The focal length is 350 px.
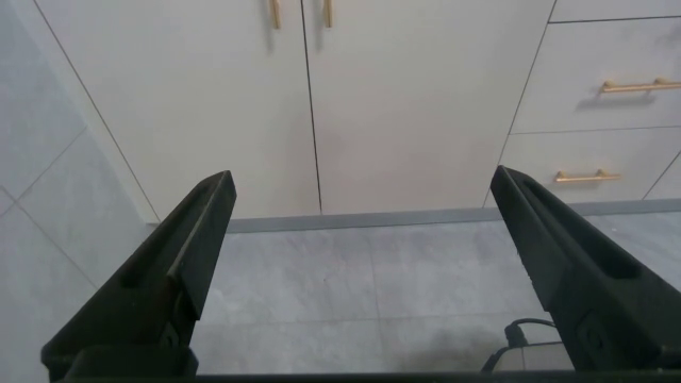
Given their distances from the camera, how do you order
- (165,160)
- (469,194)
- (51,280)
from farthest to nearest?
(469,194) > (165,160) > (51,280)

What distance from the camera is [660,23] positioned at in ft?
2.00

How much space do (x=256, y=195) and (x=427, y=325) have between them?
0.51 m

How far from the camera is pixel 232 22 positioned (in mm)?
556

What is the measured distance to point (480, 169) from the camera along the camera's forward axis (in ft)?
2.70

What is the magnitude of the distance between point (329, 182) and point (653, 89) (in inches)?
27.65

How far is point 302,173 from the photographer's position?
796 mm

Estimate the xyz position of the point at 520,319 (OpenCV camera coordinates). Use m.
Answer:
(0.428, 0.299, 0.815)

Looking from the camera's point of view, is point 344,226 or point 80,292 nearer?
point 80,292

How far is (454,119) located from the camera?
0.72 metres

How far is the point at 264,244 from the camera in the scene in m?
0.98

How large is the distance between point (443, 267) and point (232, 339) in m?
0.56

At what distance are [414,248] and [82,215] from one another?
2.529 feet

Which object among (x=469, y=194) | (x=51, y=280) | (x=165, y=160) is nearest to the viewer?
(x=51, y=280)

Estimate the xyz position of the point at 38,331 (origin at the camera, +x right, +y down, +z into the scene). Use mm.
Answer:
(-465, 211, 518)

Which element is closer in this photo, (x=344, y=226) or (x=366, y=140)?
(x=366, y=140)

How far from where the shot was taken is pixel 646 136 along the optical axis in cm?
79.6

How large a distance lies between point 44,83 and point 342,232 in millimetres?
725

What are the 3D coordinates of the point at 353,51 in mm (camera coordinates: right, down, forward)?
(22, -251, 603)

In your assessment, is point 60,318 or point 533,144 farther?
point 533,144

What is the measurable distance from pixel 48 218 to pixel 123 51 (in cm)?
30.3

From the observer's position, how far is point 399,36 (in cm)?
59.1

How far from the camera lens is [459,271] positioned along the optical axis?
0.91m
